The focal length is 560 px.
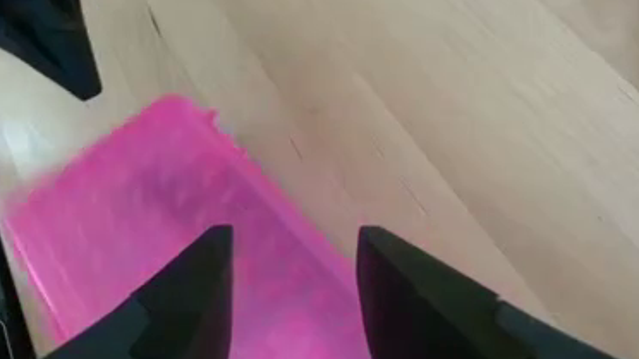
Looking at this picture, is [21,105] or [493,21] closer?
[493,21]

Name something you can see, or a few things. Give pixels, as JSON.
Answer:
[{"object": "lid", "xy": [162, 224]}]

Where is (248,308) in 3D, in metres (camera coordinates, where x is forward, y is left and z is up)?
(0.323, 0.042, -0.074)

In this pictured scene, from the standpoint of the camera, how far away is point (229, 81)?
374 millimetres

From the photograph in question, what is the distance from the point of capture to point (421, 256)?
0.091 meters

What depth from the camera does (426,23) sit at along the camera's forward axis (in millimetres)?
321

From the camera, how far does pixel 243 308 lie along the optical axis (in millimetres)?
323

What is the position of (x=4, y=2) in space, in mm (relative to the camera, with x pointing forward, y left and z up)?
(249, 153, 86)

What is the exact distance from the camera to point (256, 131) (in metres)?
0.359

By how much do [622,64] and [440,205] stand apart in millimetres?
107

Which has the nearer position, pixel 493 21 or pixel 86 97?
pixel 86 97

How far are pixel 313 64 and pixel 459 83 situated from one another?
0.295 ft

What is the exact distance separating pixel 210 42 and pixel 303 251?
0.543ft

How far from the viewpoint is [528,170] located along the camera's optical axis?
0.289m

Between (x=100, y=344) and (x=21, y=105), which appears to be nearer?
(x=100, y=344)

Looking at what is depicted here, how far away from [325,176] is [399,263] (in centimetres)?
24.6

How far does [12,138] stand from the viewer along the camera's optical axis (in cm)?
46.9

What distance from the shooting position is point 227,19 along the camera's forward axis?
0.382 m
